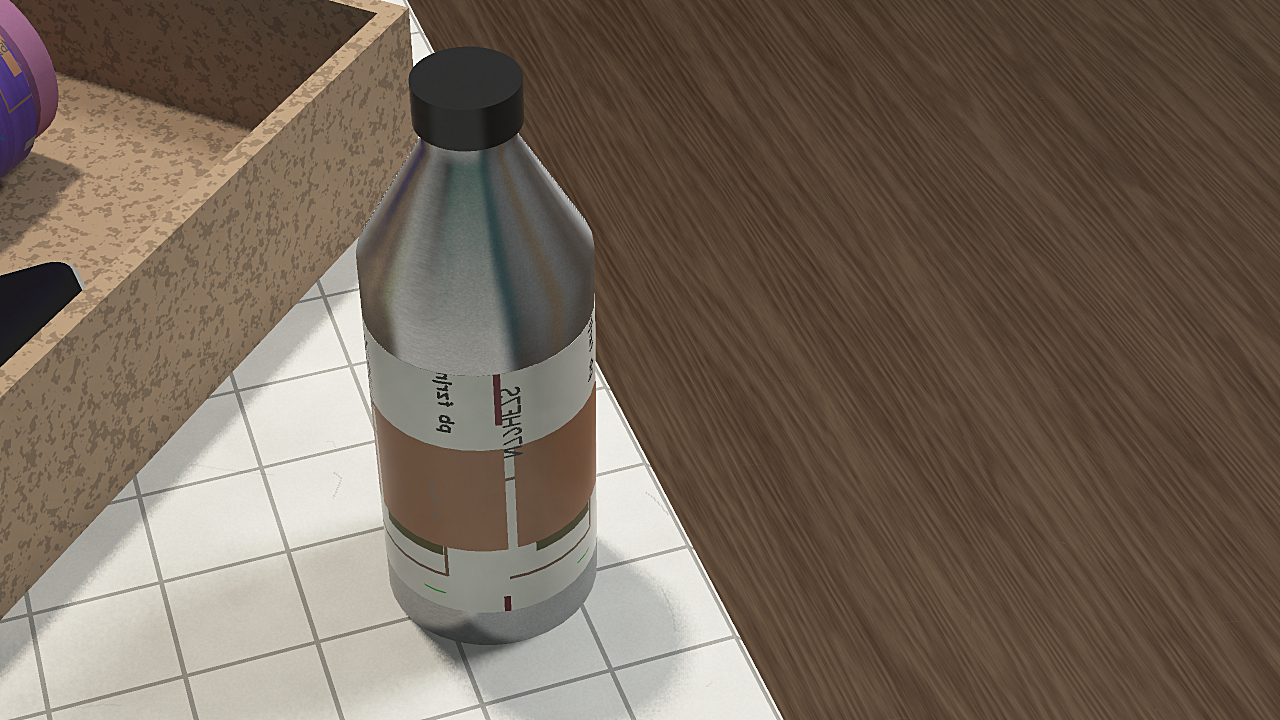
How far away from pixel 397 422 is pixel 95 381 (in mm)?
123

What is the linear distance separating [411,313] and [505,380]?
0.108 feet

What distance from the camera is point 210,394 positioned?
2.391ft

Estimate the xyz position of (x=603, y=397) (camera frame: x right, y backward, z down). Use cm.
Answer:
(-1.3, -73.0, 1.3)

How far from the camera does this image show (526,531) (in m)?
0.614

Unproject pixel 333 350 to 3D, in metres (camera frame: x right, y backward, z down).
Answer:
(-0.110, -0.748, -0.003)

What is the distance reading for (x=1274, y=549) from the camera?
1.874 metres

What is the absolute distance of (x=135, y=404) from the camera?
686 mm

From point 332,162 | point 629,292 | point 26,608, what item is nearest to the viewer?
point 26,608

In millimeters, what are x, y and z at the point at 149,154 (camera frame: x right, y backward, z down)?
(-196, -832, -82)

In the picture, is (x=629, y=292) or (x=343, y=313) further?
(x=629, y=292)

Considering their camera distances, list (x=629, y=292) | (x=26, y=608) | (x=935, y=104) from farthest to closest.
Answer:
(x=935, y=104), (x=629, y=292), (x=26, y=608)

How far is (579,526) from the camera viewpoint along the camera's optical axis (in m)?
0.632

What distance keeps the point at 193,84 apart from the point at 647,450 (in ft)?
3.780

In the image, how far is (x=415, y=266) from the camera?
55.8cm

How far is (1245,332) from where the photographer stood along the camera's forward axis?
2101 mm

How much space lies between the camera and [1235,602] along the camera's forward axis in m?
1.825

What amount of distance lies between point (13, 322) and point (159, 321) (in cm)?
8.6

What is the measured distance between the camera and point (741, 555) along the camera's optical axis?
1.863 metres

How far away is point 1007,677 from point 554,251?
127.5 centimetres

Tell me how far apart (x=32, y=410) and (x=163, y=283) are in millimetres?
69

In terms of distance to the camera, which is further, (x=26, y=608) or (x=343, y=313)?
(x=343, y=313)

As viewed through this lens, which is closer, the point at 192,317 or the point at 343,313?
the point at 192,317
